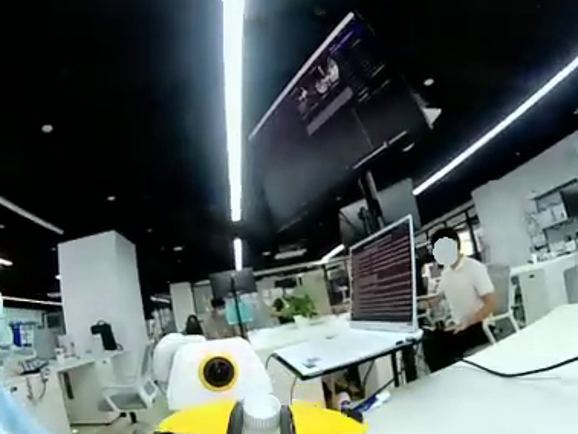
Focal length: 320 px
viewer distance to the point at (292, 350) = 0.7 metres
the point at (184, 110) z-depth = 2.7 metres
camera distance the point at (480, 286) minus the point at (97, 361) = -0.7 metres
